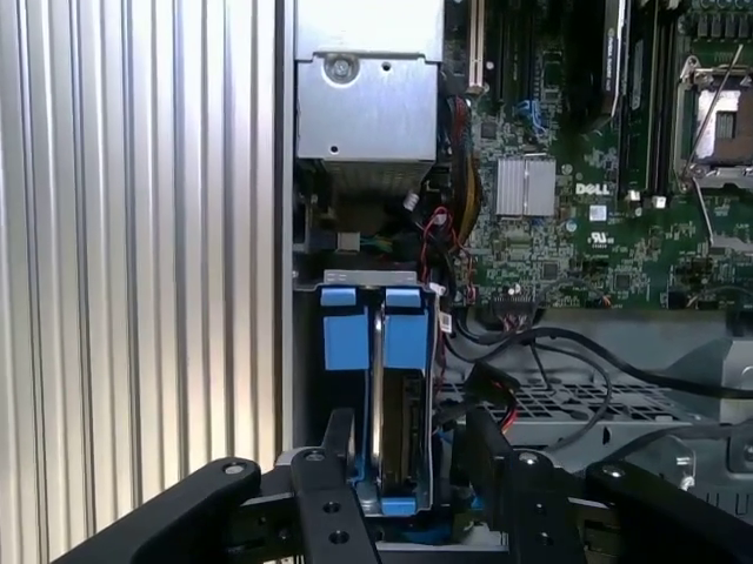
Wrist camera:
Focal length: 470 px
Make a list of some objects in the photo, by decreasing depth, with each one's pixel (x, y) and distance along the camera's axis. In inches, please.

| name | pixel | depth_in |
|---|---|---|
| black cable | [460, 315] | 14.2 |
| black cable | [539, 303] | 14.2 |
| green motherboard | [606, 230] | 14.0 |
| black cable | [602, 409] | 11.4 |
| black cable | [459, 174] | 11.3 |
| black cable | [690, 431] | 10.0 |

